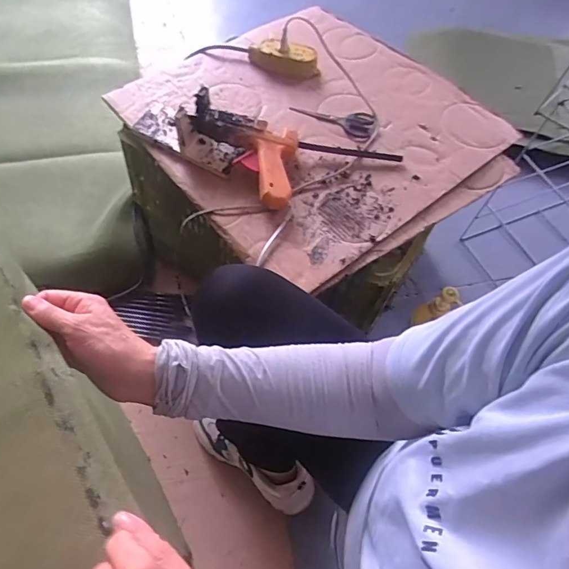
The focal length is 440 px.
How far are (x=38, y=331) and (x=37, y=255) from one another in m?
0.72

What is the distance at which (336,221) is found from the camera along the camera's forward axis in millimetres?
709

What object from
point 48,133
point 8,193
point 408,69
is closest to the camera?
point 408,69

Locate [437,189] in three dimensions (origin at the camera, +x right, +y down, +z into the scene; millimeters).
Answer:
(247, -154, 754)

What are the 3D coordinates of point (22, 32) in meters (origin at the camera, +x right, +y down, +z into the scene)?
(-0.811, -0.780, 1.332)

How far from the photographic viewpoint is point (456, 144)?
80.7 cm

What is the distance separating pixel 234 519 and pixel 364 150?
0.68m

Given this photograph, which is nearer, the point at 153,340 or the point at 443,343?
the point at 443,343

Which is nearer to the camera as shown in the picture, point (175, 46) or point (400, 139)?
point (400, 139)

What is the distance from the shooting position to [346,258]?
671mm

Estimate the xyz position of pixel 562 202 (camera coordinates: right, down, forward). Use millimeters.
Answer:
(715, -212, 1220)

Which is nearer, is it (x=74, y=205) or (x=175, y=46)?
(x=74, y=205)

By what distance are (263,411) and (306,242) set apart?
1.138ft

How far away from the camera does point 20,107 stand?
1.10 meters

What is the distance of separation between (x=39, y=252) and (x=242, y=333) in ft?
2.34

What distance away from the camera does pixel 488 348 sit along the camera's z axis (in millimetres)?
286

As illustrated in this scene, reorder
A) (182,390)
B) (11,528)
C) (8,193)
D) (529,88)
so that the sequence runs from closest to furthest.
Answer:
(182,390)
(11,528)
(8,193)
(529,88)

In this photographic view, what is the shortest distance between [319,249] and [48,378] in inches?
17.45

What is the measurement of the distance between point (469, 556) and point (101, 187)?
1.03m

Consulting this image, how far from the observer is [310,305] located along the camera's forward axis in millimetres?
527

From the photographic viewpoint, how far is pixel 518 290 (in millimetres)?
287

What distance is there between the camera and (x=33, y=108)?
1115 mm

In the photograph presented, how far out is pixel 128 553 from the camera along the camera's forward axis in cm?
22.1
